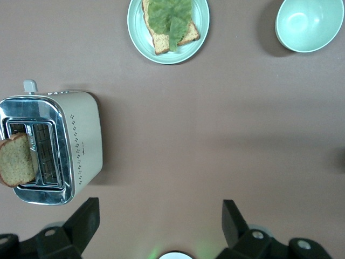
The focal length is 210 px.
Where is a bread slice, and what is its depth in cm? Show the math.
Position in the image: (17, 159)
Edges: (10, 135), (19, 185)
Size in the image = sqrt((19 - 10)^2 + (185 - 135)^2) = 51 px
True size: about 10.7 cm
Depth = focal length * true size / size in the image = 210 * 10.7 / 51 = 44.1 cm
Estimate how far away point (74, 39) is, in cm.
55.3
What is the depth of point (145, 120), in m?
0.591
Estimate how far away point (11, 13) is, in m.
0.552
